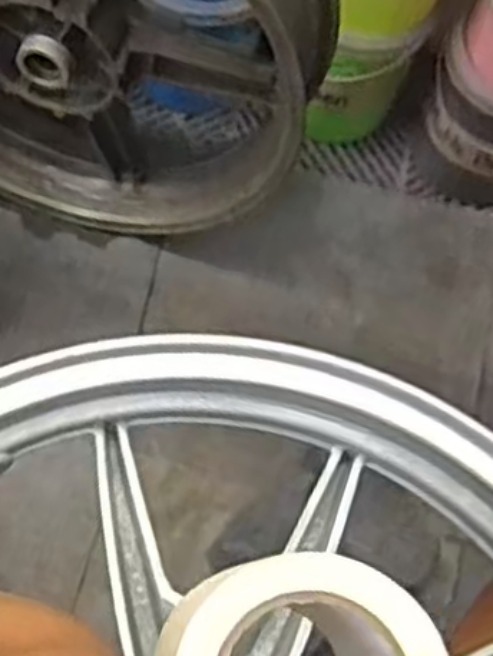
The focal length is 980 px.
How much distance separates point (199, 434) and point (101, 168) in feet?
0.984

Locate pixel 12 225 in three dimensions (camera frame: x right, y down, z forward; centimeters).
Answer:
(-24.8, -10.8, 101.9)

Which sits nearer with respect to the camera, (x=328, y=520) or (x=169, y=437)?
(x=328, y=520)

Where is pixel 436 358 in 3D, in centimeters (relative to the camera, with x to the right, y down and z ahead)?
(19.1, 3.3, 102.4)

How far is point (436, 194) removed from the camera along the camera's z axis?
3.699ft

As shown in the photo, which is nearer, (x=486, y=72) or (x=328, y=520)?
(x=328, y=520)

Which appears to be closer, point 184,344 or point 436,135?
point 184,344

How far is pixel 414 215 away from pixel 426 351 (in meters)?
0.170

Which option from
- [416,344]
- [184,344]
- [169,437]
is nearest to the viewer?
[184,344]

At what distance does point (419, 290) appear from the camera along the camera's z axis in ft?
3.494

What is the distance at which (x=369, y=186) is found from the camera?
1.119 m

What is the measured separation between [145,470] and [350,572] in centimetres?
73.1

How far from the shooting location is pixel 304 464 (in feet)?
3.038

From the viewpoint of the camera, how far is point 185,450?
936 millimetres

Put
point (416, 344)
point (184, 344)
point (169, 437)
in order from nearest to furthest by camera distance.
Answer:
point (184, 344)
point (169, 437)
point (416, 344)

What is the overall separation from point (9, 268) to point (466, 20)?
19.78 inches

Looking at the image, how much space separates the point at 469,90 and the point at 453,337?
0.243m

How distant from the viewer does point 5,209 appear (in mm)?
1028

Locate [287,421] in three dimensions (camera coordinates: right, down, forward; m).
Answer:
(0.016, 0.038, 0.398)

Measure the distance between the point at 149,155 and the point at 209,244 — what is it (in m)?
0.112

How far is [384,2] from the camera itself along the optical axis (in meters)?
0.947

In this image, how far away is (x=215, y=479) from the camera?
93.5 centimetres

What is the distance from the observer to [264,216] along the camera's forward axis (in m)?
1.079
